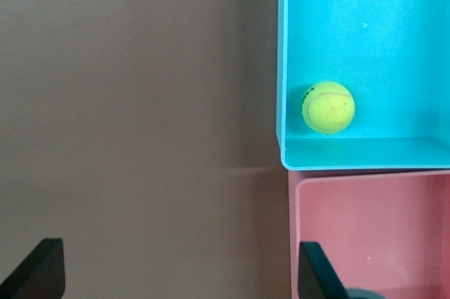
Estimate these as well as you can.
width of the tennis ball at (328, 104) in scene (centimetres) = 6.3
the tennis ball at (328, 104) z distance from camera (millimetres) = 480
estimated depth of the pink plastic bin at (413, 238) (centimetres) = 56.9
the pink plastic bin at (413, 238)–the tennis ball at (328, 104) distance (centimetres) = 25.9
